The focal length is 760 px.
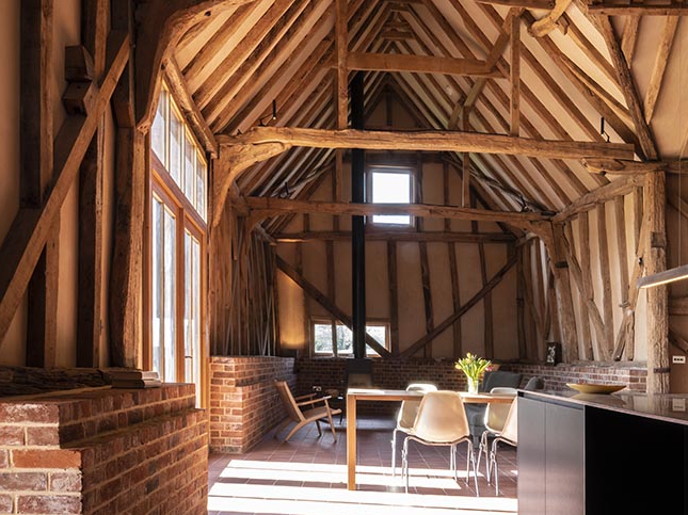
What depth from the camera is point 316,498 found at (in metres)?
5.67

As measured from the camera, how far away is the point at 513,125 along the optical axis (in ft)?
27.3

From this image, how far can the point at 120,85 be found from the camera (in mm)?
4420

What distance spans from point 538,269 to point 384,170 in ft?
12.1

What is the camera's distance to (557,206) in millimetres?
11363

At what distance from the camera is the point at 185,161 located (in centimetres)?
727

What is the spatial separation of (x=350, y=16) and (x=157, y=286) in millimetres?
5370

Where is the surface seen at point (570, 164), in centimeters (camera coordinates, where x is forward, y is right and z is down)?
(975, 290, -118)

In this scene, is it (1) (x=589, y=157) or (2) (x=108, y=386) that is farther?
(1) (x=589, y=157)

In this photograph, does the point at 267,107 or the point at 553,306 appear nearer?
the point at 267,107

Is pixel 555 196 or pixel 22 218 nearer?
pixel 22 218

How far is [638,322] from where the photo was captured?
28.3 ft

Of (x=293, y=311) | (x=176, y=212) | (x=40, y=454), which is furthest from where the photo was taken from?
(x=293, y=311)

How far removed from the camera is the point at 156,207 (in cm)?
616

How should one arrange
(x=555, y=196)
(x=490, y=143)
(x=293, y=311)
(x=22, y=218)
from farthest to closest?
(x=293, y=311), (x=555, y=196), (x=490, y=143), (x=22, y=218)

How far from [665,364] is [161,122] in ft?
18.1

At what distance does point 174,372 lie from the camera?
669 centimetres

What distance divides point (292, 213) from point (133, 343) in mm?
10037

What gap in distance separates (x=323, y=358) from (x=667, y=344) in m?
8.01

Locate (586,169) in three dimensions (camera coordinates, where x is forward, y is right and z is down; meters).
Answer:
(9.25, 2.95, -1.07)

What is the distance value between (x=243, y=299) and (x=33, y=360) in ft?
28.4

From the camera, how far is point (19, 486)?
277cm

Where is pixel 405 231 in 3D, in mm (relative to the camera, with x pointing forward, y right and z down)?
(14909, 1215, -475)
